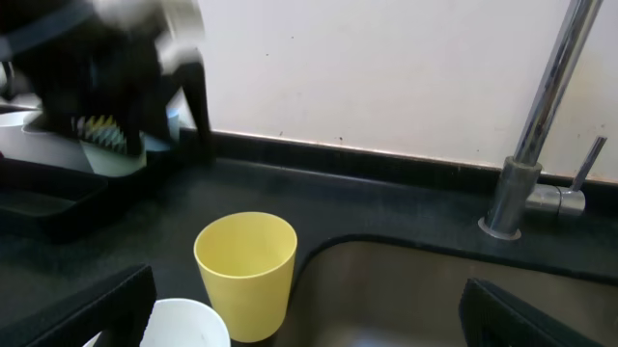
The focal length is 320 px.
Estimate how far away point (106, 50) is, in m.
0.19
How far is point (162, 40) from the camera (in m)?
0.23
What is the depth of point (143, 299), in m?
0.09
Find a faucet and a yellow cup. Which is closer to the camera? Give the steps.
Faucet: at (518, 187), depth: about 34.7 cm
Yellow cup: at (245, 244), depth: about 27.1 cm
Compare the depths: 27.1 < 34.7
Answer: yellow cup
